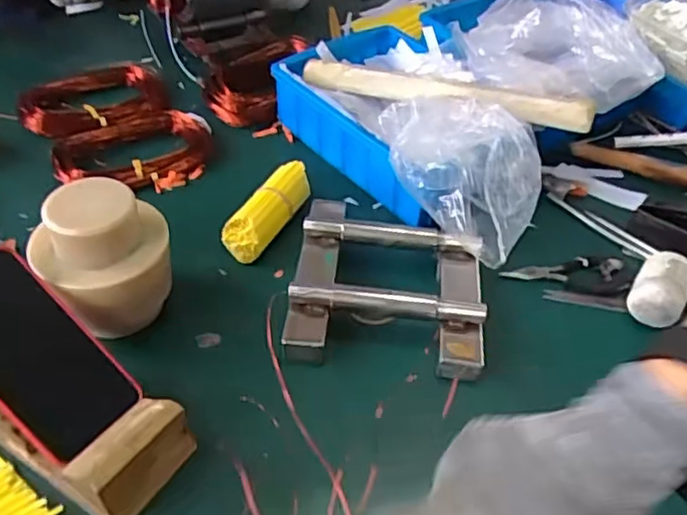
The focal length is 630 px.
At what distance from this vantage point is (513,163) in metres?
0.634

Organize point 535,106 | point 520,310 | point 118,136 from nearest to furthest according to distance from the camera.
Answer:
point 520,310 < point 535,106 < point 118,136

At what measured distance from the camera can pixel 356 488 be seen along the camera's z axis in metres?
0.490

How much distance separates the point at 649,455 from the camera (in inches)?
10.76

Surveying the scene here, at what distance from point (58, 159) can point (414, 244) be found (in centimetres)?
40.1

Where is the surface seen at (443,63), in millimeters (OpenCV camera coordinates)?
(117, -228, 738)

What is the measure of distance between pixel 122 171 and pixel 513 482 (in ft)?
1.823

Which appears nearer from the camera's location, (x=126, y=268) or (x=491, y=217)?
(x=126, y=268)

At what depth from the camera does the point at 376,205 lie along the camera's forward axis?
710mm

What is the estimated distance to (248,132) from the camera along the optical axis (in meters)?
0.787

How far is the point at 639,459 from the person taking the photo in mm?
273

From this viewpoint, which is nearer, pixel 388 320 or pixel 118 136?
pixel 388 320

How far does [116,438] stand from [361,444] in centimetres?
19.0

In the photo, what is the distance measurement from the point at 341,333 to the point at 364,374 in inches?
1.84

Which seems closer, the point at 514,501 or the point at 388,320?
the point at 514,501

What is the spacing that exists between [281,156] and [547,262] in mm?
328

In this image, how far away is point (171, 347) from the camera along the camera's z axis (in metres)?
0.547

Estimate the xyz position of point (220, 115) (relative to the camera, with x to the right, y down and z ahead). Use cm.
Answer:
(-15.3, -17.7, 78.2)

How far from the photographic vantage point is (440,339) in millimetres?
545

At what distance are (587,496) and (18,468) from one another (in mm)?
408

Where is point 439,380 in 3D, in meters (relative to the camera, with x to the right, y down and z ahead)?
(0.082, 0.105, 0.536)

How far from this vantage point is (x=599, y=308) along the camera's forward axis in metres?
0.608

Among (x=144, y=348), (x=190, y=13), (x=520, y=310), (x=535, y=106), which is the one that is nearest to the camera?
(x=144, y=348)
